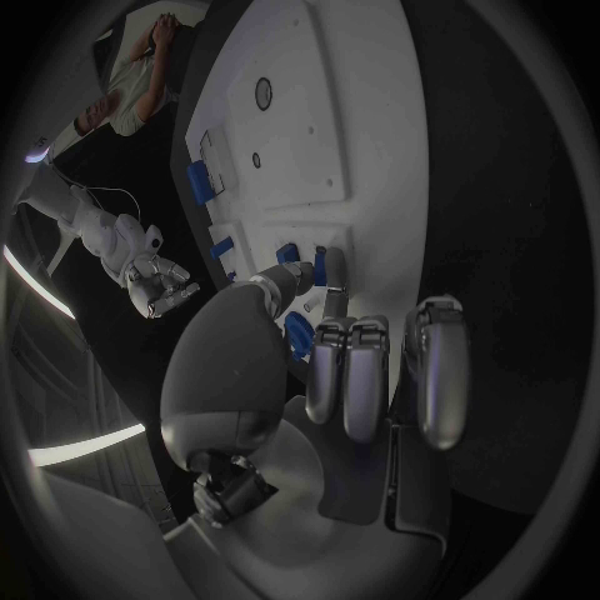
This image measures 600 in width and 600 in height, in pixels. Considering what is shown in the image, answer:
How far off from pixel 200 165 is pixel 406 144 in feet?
0.962

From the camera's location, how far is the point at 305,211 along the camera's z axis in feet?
0.464

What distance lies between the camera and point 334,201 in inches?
4.59

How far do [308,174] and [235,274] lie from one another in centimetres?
25.1

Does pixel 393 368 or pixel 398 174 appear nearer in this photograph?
pixel 398 174

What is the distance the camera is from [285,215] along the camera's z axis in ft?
0.531

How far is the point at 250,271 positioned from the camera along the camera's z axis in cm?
26.7

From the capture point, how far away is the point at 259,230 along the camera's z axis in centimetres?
21.0

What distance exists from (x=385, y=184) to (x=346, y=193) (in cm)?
2.6

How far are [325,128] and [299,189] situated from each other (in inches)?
1.79

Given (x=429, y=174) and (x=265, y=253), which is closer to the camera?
(x=429, y=174)

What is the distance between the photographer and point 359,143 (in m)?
0.083

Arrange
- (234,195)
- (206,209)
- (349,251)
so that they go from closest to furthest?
(349,251) < (234,195) < (206,209)

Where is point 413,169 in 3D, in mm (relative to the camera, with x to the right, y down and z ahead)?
(60, -57, 69)

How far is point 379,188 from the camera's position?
0.089 meters

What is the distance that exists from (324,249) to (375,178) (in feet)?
0.201

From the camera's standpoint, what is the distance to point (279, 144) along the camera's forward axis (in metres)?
0.112

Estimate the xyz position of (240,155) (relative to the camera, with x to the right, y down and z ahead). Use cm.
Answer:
(-7.1, -13.5, 16.2)

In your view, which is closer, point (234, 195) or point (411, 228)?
point (411, 228)

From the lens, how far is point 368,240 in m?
0.113

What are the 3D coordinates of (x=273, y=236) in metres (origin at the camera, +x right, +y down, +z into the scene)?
(-0.032, -0.056, 0.180)

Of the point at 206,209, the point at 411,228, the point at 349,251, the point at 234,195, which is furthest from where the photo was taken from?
the point at 206,209

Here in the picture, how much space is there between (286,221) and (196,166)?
0.201 meters
